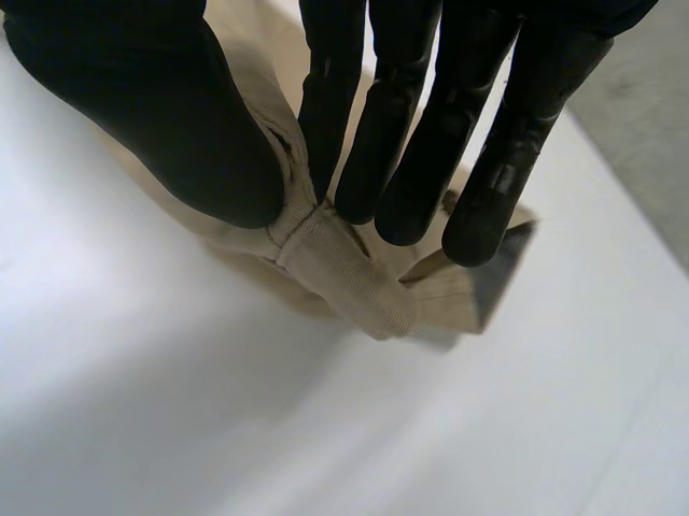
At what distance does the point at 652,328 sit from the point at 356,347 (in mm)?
423

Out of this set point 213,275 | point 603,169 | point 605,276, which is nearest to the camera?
point 213,275

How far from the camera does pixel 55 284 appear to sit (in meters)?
0.23

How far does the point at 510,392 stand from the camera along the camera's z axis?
35.1 centimetres

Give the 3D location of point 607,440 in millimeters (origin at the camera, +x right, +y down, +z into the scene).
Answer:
(245, 171, 385)

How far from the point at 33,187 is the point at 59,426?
5.33 inches

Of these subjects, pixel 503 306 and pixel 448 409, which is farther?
pixel 503 306

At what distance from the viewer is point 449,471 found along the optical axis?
0.30 meters

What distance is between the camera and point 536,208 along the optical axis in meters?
0.50

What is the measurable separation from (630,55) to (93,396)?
73.1 cm

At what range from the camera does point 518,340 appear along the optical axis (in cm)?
38.0

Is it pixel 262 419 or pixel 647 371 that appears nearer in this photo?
pixel 262 419

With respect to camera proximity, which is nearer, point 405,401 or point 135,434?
point 135,434

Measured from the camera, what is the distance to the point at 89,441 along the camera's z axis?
0.21 m

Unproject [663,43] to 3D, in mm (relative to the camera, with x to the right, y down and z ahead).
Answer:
(424, -278, 552)

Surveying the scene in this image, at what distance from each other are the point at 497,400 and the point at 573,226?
0.28 meters

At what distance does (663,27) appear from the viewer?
0.55 meters

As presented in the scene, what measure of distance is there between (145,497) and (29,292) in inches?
4.85

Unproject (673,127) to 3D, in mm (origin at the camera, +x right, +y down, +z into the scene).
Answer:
(454, -174, 574)

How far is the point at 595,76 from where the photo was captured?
61.9 cm

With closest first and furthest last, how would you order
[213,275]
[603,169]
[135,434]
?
1. [135,434]
2. [213,275]
3. [603,169]

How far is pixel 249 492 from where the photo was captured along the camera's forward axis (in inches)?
9.17

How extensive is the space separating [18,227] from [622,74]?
0.72 meters
